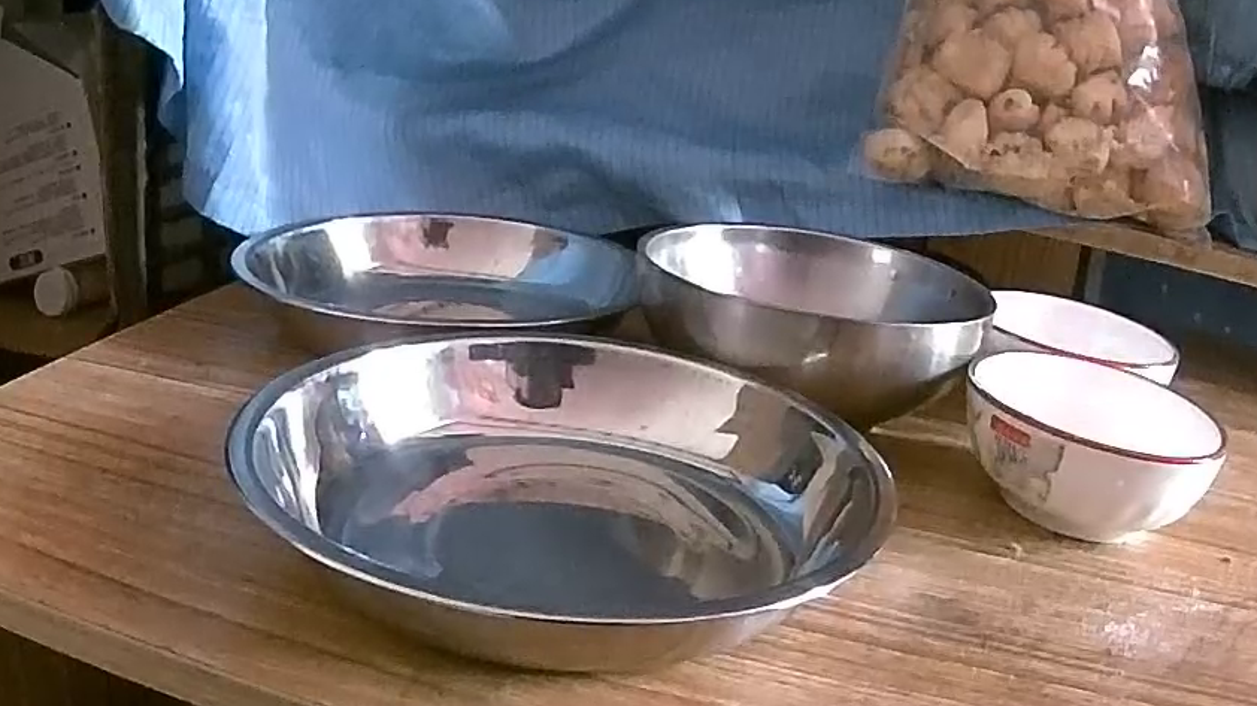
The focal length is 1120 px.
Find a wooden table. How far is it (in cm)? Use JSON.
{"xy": [1066, 669], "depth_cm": 24.7}
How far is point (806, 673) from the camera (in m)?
0.24
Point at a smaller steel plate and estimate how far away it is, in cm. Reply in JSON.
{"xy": [432, 273], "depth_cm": 45.3}
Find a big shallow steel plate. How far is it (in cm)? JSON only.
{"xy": [559, 497], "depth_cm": 30.1}
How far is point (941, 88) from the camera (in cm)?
42.7
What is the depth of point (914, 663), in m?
0.25
